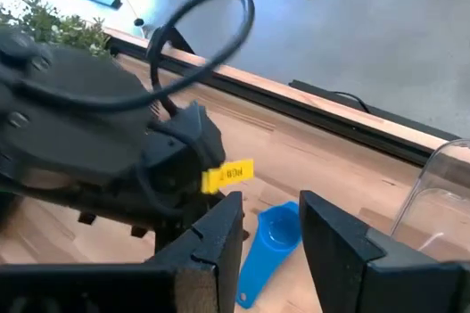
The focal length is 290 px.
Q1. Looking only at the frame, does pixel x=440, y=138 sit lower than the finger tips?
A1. No

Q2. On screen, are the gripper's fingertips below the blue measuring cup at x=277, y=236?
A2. No

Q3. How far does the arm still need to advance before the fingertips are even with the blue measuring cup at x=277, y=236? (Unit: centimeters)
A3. Approx. 19.1 centimeters

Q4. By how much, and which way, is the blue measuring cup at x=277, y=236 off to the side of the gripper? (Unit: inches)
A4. Right: 1.0 inches

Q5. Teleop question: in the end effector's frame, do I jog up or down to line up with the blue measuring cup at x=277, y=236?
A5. Down

